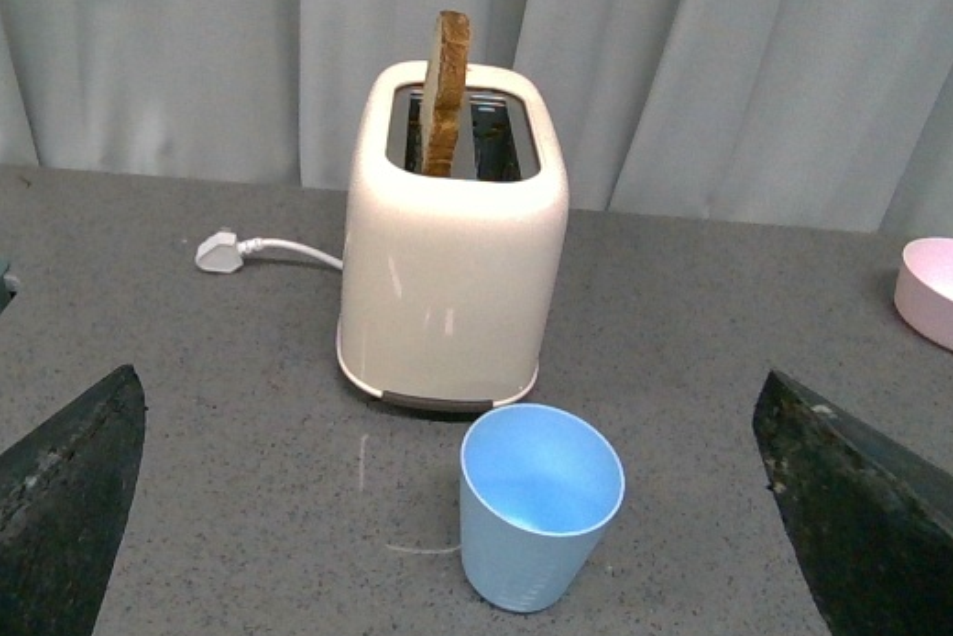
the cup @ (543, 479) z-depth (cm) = 38.9
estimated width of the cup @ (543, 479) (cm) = 7.2
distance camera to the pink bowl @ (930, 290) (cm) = 56.6
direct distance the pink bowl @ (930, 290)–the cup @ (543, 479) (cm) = 39.7
